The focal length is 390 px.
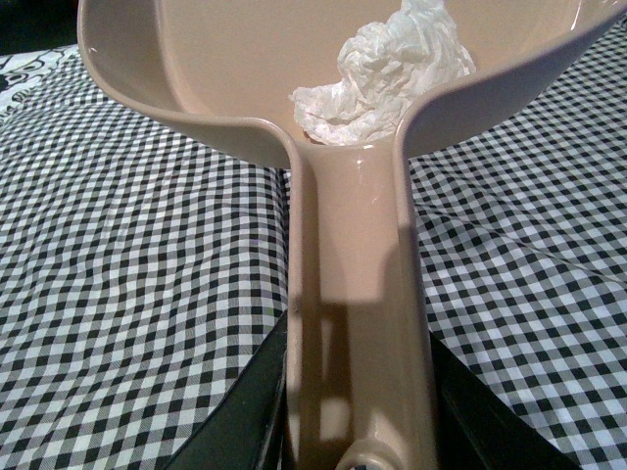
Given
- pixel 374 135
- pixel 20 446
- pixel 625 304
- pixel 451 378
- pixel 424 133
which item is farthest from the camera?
pixel 625 304

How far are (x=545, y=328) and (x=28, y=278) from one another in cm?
54.5

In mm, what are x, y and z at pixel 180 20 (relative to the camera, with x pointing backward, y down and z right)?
(-212, -120, -72)

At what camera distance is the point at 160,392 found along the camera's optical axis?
312 millimetres

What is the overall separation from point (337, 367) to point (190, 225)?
401 mm

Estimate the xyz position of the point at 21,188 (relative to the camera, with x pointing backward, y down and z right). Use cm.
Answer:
(-56.2, -7.5, -42.4)

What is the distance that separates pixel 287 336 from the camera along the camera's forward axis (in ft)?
0.261

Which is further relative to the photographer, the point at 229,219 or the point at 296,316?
the point at 229,219

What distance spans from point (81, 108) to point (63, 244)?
412 millimetres

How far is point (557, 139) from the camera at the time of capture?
0.573 meters

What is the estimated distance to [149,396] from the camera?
31.2 cm

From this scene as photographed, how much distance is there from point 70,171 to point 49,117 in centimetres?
25.9

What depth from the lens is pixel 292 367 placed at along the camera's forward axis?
75mm

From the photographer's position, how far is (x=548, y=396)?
1.106 feet

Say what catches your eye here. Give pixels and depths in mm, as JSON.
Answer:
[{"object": "beige-pink dustpan", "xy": [216, 58], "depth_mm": 203}, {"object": "trash", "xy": [388, 73], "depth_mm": 157}]

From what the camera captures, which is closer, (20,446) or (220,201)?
(20,446)

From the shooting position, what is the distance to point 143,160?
559 mm

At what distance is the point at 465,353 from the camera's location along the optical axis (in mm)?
375
